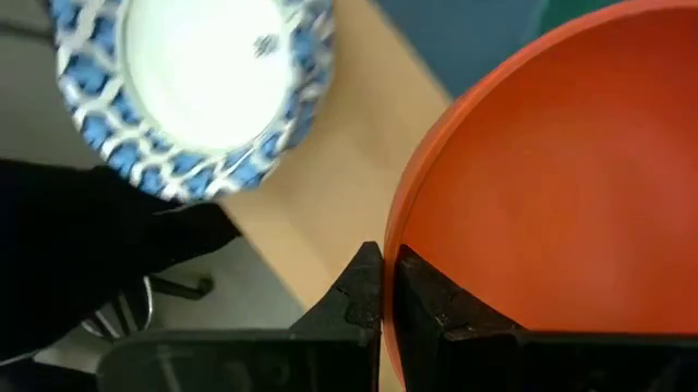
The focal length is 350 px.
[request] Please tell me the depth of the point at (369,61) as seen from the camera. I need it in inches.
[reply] 10.0 in, roughly.
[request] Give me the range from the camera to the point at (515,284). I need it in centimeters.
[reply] I'd say 13.9 cm.
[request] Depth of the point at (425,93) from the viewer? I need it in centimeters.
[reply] Approximately 24.8 cm.
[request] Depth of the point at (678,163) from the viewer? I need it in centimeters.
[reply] 12.7 cm.
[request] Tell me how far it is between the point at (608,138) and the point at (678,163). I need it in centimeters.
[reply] ~2.8 cm
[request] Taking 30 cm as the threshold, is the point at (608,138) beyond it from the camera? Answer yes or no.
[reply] no
